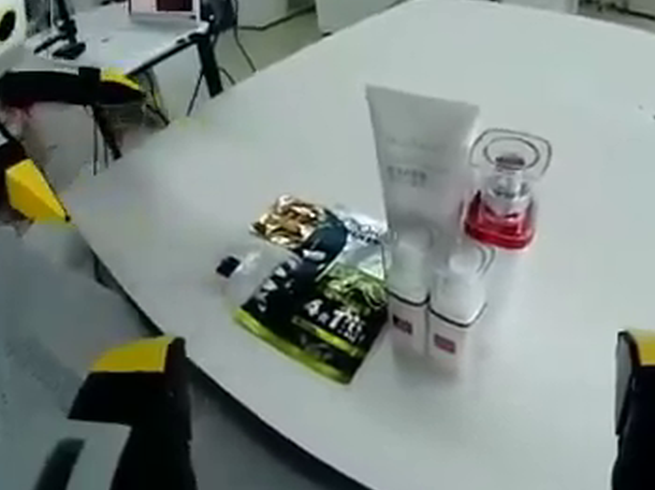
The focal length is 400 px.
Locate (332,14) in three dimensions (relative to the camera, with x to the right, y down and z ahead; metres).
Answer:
(-0.021, -1.788, 2.722)

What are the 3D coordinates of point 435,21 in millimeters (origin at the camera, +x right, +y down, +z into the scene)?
(245, -529, 805)

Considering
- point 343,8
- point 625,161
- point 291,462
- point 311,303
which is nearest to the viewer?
point 291,462

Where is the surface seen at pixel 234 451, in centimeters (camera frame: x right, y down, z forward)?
(-7.3, 15.3, 25.7)

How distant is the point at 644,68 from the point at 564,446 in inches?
28.87

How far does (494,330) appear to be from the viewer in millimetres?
280

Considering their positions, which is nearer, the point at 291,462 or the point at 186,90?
the point at 291,462

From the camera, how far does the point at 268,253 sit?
1.247 ft

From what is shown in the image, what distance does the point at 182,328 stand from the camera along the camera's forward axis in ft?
1.10

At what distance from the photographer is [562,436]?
0.21m

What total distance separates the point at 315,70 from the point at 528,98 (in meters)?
0.39

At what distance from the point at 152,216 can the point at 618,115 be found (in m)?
0.65

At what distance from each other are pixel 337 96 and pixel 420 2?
0.63m

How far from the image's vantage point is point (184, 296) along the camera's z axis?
35.9 cm

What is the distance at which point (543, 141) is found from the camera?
1.398ft

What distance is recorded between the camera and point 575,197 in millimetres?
351

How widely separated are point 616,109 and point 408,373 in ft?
1.63

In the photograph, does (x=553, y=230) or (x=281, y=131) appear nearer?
(x=553, y=230)

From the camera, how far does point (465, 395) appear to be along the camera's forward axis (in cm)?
25.1

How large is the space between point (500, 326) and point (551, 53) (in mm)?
619

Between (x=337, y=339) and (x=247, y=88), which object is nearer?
(x=337, y=339)

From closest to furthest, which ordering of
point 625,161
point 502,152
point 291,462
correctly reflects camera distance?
point 502,152
point 291,462
point 625,161

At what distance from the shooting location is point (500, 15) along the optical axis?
2.626 feet
